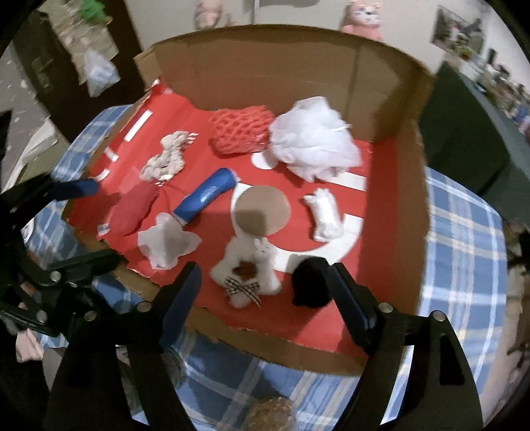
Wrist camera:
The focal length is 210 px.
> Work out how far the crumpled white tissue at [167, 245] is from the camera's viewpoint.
18.0 cm
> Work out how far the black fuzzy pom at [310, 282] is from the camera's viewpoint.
14.7 cm
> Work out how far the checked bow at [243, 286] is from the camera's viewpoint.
16.2 cm
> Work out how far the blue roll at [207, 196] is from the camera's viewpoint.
20.1 cm
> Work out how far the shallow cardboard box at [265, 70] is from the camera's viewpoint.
20.7 cm
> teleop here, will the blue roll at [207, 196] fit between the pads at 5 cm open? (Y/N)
Y
